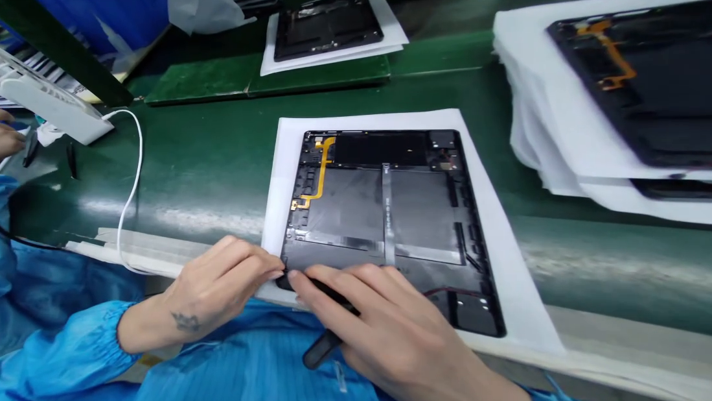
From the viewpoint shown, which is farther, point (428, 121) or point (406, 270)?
point (428, 121)

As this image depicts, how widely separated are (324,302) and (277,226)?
92 mm

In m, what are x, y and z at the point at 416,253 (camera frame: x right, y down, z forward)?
(0.045, 0.059, 0.232)

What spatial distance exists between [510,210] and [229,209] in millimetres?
254

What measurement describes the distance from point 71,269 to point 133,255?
1.260 ft

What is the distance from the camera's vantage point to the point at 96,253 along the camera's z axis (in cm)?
14.4

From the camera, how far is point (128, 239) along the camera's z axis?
16.4 centimetres

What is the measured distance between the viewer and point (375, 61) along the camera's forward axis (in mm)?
325

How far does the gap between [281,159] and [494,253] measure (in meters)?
0.210

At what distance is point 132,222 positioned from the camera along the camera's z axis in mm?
180

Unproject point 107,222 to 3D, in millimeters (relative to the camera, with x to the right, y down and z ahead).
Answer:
(-308, 46, 164)

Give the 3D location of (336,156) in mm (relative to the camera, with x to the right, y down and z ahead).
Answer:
(-18, -67, 260)

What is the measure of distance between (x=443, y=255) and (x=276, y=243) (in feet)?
0.454

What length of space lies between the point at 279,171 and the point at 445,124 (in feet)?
0.618

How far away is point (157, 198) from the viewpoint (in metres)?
0.192

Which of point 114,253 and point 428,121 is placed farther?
point 428,121

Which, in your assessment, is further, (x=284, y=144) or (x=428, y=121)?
(x=428, y=121)

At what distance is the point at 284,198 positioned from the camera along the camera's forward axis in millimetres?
221

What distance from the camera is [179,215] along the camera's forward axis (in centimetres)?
19.1

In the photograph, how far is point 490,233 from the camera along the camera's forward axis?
0.817 feet

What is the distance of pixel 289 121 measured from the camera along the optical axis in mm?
266
